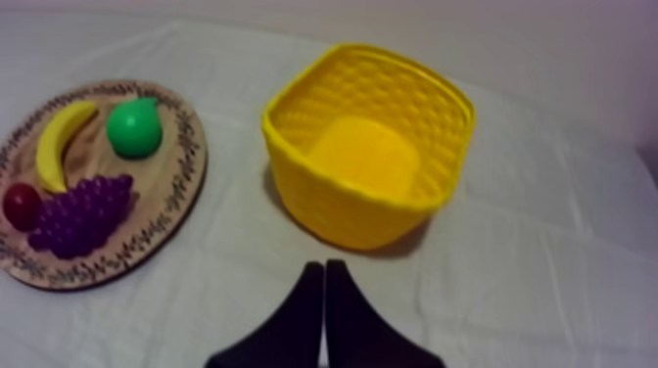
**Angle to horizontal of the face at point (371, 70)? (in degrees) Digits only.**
84

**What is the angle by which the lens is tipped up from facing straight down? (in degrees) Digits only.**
39

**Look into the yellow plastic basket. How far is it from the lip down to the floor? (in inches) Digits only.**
4.2

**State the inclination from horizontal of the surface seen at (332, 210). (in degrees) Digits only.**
84

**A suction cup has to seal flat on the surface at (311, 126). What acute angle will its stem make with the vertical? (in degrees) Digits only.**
70

